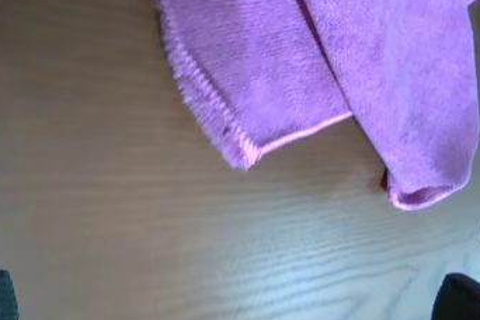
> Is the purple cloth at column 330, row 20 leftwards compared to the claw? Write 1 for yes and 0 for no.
0
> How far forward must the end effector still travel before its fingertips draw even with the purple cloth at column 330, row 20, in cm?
about 14.7 centimeters
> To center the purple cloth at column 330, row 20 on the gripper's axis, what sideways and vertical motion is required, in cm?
5.3 centimeters right; 2.5 centimeters up
